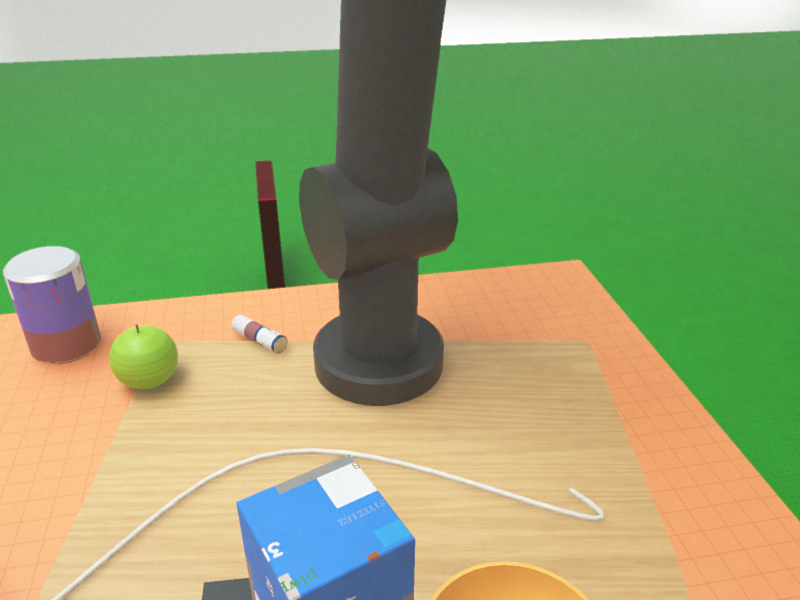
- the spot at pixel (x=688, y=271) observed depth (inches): 91.2
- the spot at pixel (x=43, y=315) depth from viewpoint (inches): 29.0
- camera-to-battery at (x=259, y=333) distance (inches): 31.2
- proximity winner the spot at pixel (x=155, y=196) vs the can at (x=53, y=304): can at (x=53, y=304)
